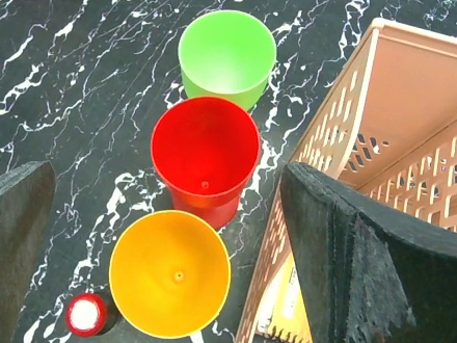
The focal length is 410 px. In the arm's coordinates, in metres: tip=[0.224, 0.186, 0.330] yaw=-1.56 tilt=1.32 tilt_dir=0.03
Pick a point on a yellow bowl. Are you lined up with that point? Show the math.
Yellow bowl: pixel (169, 270)
Going straight down, the gripper lands at: (188, 255)
Gap right in the picture ≈ -0.019 m
Gap up in the picture ≈ -0.011 m
Picture right, in the arm's axes = (cos(yaw), sin(yaw)) = (cos(-1.56), sin(-1.56)) = (0.011, -1.000)
Picture up, in the arm's axes = (-sin(yaw), cos(yaw)) = (1.000, 0.011)
Move = gap right × picture right + gap up × picture up = -0.019 × (0.011, -1.000) + (-0.011) × (1.000, 0.011) = (-0.011, 0.019) m
Target = tip + move = (0.224, 0.186) + (-0.011, 0.019) = (0.213, 0.205) m
Length of the move = √((-0.011)² + 0.019²) = 0.022 m
Lined up (within 0.02 m)? 0.022 ≥ 0.02, so no
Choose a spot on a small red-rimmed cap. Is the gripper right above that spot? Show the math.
Small red-rimmed cap: pixel (86, 311)
Going straight down, the gripper lands at: (188, 255)
Gap right in the picture ≈ -0.088 m
Gap up in the picture ≈ -0.045 m
Picture right, in the arm's axes = (cos(yaw), sin(yaw)) = (cos(-1.56), sin(-1.56)) = (0.011, -1.000)
Picture up, in the arm's axes = (-sin(yaw), cos(yaw)) = (1.000, 0.011)
Move = gap right × picture right + gap up × picture up = -0.088 × (0.011, -1.000) + (-0.045) × (1.000, 0.011) = (-0.046, 0.088) m
Target = tip + move = (0.224, 0.186) + (-0.046, 0.088) = (0.178, 0.274) m
Length of the move = √((-0.046)² + 0.088²) = 0.099 m
Lined up (within 0.02 m)? 0.099 ≥ 0.02, so no
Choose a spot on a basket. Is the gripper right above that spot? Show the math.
Basket: pixel (411, 127)
Going straight down, the gripper lands at: (188, 255)
Gap right in the picture ≈ 0.170 m
Gap up in the picture ≈ 0.074 m
Picture right, in the arm's axes = (cos(yaw), sin(yaw)) = (cos(-1.56), sin(-1.56)) = (0.011, -1.000)
Picture up, in the arm's axes = (-sin(yaw), cos(yaw)) = (1.000, 0.011)
Move = gap right × picture right + gap up × picture up = 0.170 × (0.011, -1.000) + 0.074 × (1.000, 0.011) = (0.076, -0.169) m
Target = tip + move = (0.224, 0.186) + (0.076, -0.169) = (0.300, 0.017) m
Length of the move = √(0.076² + (-0.169)²) = 0.185 m
Lined up (within 0.02 m)? 0.185 ≥ 0.02, so no
